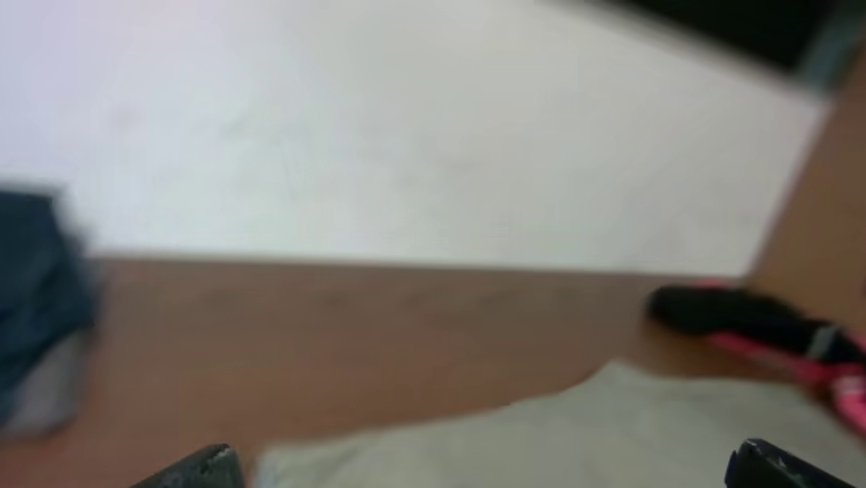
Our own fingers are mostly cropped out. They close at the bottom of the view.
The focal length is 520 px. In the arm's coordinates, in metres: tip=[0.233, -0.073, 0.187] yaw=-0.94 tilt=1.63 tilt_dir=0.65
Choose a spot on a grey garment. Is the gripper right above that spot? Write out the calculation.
Grey garment: pixel (48, 401)
Spot straight below the gripper: below the image
Error right in the image ≈ -0.226 m
Error up in the image ≈ 0.185 m
Image right, in the arm's axes = (cos(yaw), sin(yaw)) = (cos(-0.94), sin(-0.94)) = (0.590, -0.808)
Image up, in the arm's axes = (-sin(yaw), cos(yaw)) = (0.808, 0.590)
Move = error right × image right + error up × image up = -0.226 × (0.590, -0.808) + 0.185 × (0.808, 0.590) = (0.016, 0.292) m
Goal = tip + move = (0.233, -0.073) + (0.016, 0.292) = (0.249, 0.219) m
Length of the move = √(0.016² + 0.292²) = 0.292 m
Lined up (within 0.02 m)? 0.292 ≥ 0.02, so no
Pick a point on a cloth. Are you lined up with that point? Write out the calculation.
Cloth: pixel (562, 482)
Spot straight below the gripper: below the image
Error right in the image ≈ 0.117 m
Error up in the image ≈ 0.228 m
Image right, in the arm's axes = (cos(yaw), sin(yaw)) = (cos(-0.94), sin(-0.94)) = (0.590, -0.808)
Image up, in the arm's axes = (-sin(yaw), cos(yaw)) = (0.808, 0.590)
Move = error right × image right + error up × image up = 0.117 × (0.590, -0.808) + 0.228 × (0.808, 0.590) = (0.253, 0.040) m
Goal = tip + move = (0.233, -0.073) + (0.253, 0.040) = (0.486, -0.033) m
Length of the move = √(0.253² + 0.040²) = 0.256 m
Lined up (within 0.02 m)? 0.256 ≥ 0.02, so no
